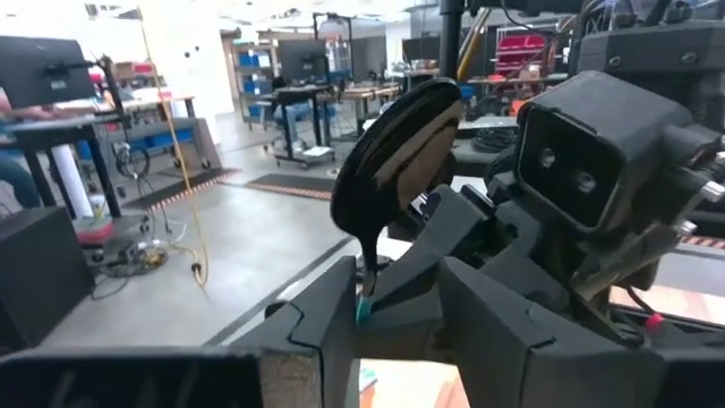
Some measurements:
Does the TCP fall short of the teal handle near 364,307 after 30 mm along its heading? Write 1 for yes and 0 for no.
0

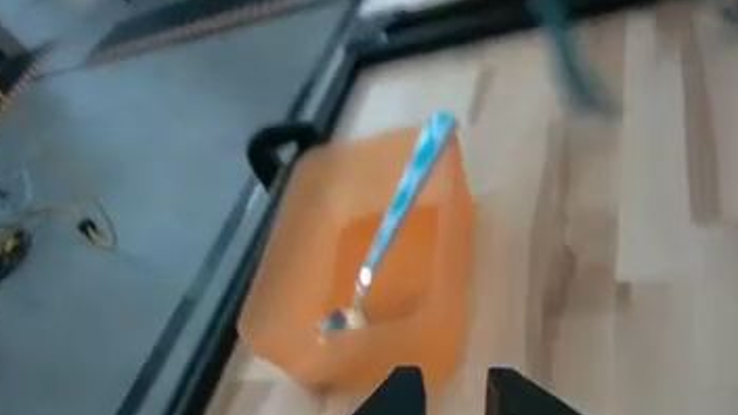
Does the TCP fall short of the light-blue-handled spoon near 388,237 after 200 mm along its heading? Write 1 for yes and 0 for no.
1

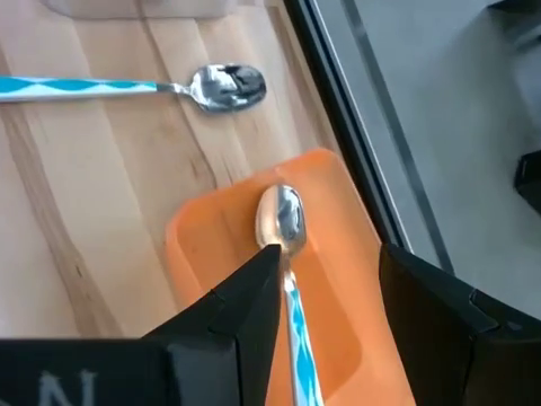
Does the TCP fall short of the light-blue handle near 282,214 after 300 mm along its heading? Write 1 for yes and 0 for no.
0

